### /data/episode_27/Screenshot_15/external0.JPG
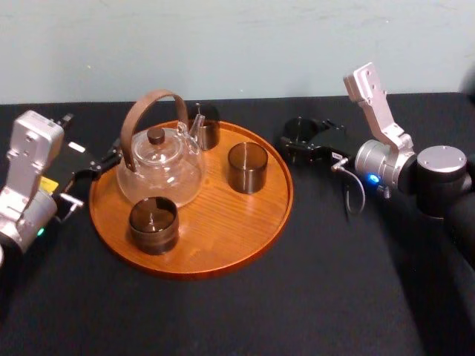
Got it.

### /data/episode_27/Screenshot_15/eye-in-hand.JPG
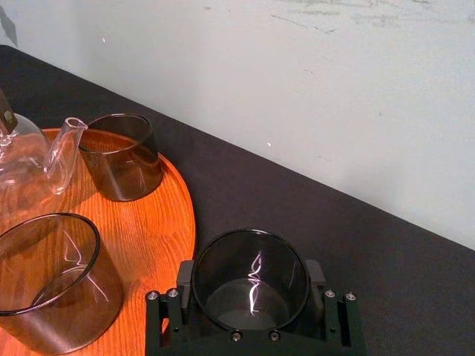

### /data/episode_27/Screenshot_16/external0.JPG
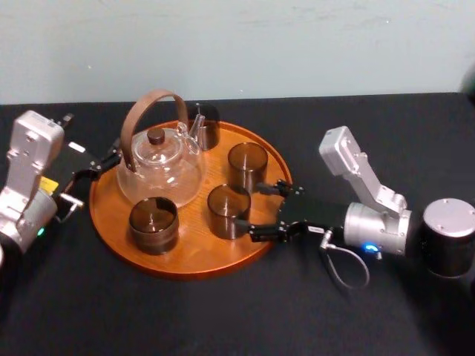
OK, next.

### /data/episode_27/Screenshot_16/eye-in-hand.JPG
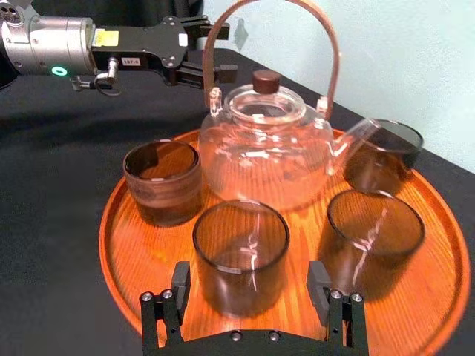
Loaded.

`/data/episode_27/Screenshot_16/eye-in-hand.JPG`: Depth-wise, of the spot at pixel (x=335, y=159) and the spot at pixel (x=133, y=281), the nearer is the spot at pixel (x=133, y=281).
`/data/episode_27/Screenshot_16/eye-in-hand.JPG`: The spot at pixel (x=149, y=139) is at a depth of 43cm.
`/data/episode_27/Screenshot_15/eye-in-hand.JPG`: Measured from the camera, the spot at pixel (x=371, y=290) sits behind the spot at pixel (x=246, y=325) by 4cm.
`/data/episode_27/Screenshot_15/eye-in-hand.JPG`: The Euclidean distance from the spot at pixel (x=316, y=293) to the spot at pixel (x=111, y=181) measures 21cm.
